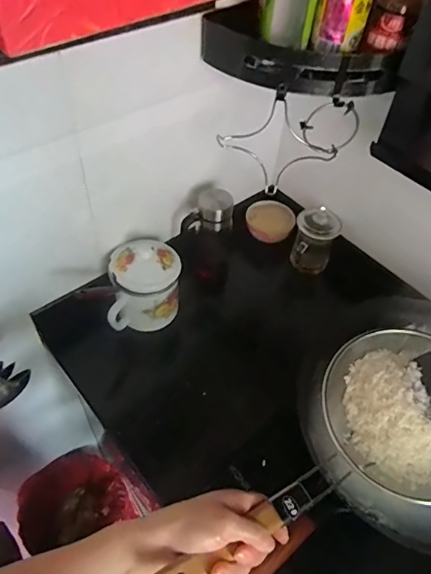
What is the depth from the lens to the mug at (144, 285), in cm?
85.2
